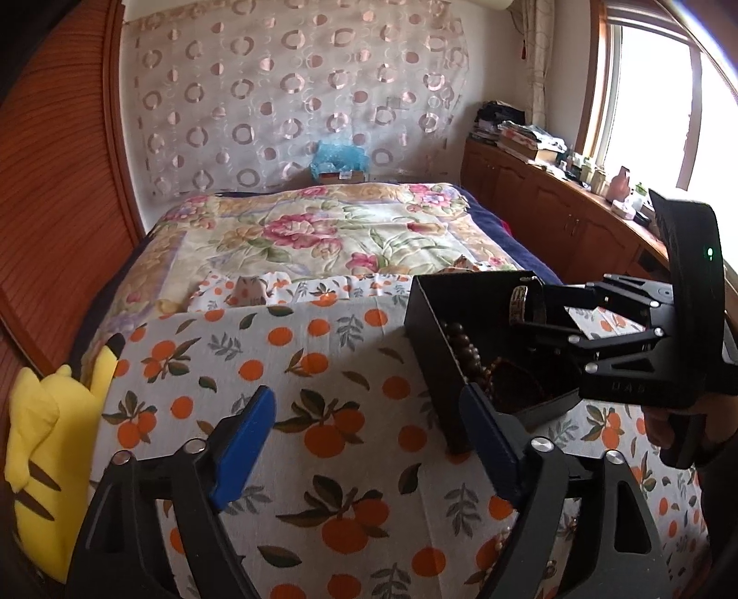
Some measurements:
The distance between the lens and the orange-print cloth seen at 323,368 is 21.9 cm.
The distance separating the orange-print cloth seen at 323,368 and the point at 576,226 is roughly 149.3 cm.
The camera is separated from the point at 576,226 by 111.0 cm.
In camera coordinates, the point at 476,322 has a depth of 25.0 cm.
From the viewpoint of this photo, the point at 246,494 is 14.3 cm away.
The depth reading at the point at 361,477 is 16.0 cm.
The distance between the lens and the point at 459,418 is 15.9 cm.
